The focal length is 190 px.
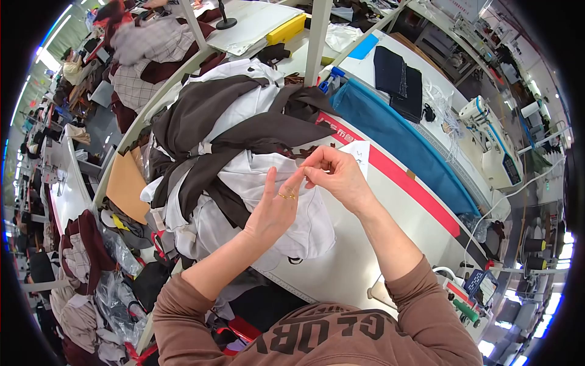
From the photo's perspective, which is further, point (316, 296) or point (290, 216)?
point (316, 296)

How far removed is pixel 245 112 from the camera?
0.395m

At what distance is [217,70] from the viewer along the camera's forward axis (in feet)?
1.254

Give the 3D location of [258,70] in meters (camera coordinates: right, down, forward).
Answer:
(-0.106, -0.389, 0.520)

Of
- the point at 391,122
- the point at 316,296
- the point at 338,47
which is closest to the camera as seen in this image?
the point at 316,296

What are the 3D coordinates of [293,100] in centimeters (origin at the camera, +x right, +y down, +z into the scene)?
(0.5, -25.8, 49.8)

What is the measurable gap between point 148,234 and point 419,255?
88.1 cm

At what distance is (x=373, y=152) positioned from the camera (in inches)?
21.59

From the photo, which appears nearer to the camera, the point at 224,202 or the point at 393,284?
the point at 393,284

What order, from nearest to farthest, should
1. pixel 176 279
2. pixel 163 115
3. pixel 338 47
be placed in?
pixel 176 279
pixel 163 115
pixel 338 47

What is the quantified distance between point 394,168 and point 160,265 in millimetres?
895

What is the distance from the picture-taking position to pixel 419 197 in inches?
20.90

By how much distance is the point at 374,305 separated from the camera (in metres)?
0.465

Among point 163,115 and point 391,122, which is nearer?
point 163,115

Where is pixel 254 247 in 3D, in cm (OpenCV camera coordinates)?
(-5.9, 9.1, 28.4)

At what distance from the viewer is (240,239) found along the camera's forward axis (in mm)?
280

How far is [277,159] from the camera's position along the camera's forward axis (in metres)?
0.370

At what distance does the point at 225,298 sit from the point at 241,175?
0.553 meters

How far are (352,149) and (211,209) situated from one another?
0.431m

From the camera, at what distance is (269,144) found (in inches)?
15.89

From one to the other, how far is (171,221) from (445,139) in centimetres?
100.0

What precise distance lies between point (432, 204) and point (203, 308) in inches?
28.44

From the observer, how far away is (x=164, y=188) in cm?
34.5
